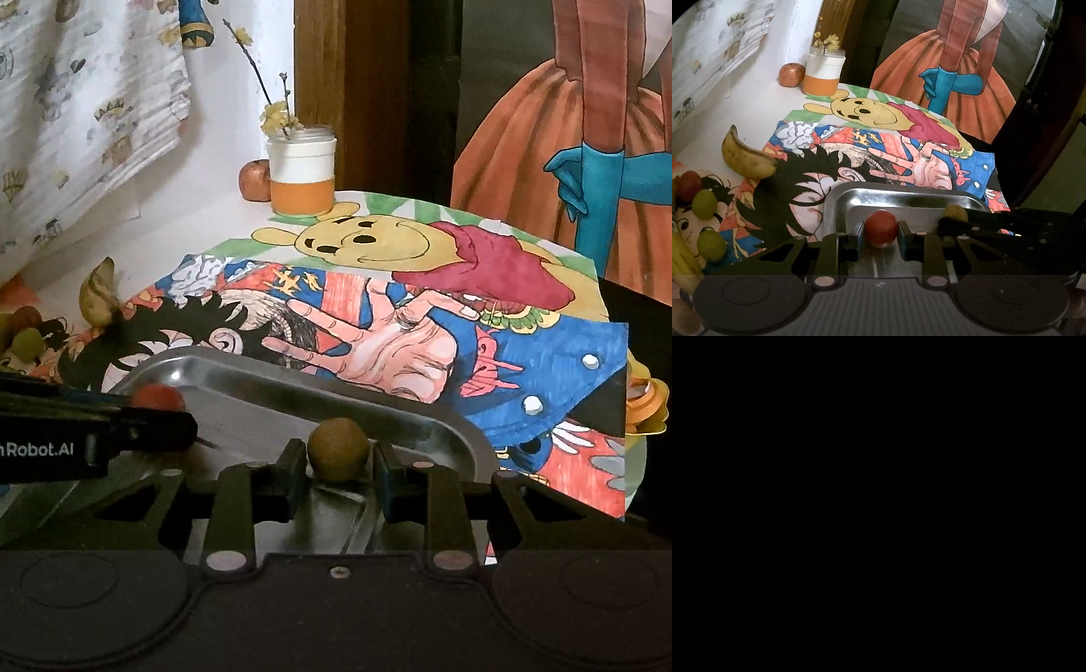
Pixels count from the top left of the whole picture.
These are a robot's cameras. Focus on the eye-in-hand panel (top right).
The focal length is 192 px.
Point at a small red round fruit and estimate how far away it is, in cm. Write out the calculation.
Position in the image: (881, 227)
Edges: (881, 209), (881, 248)
Size in pixels = 248 - 209 = 39 px
Physical size ≈ 3.1 cm
Distance = focal length × physical size / size in pixels = 192 × 3.1 / 39 = 15.3 cm
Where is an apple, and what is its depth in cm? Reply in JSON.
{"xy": [791, 74], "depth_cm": 35.1}
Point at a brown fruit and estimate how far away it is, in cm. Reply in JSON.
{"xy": [954, 211], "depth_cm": 19.0}
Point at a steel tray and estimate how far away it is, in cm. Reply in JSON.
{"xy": [905, 194], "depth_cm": 20.7}
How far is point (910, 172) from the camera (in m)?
0.256
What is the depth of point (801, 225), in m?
0.155
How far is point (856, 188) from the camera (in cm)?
19.1
